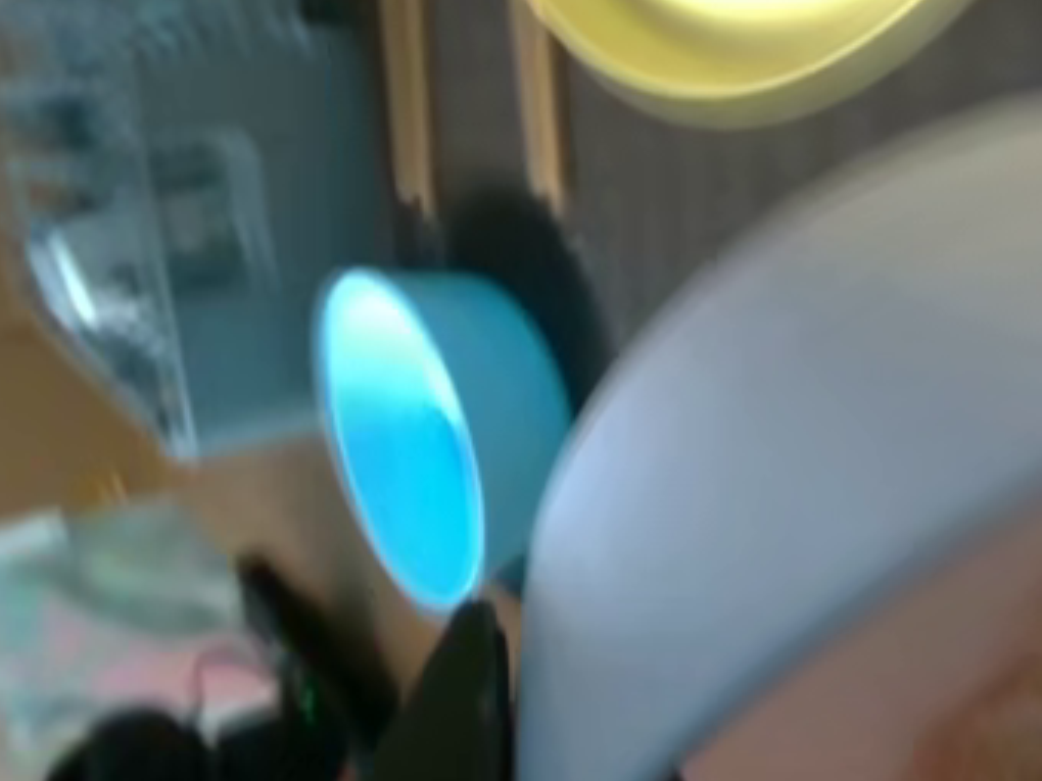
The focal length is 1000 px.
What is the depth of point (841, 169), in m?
0.219
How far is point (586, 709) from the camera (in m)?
0.066
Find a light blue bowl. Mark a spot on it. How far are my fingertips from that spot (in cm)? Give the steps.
Where the fingertips would meet: pixel (509, 682), depth ≈ 9.5 cm
Light blue bowl: pixel (436, 488), depth ≈ 39.3 cm
Ahead = object depth - fingertip depth = 39.3 - 9.5 = 29.8 cm
Right of the fingertips ≈ -2.9 cm
Down from the fingertips ≈ 3.3 cm
Distance = √(ahead² + right² + down²) = √(29.8² + (-2.9)² + 3.3²) = 30.1 cm
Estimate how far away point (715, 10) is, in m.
0.235
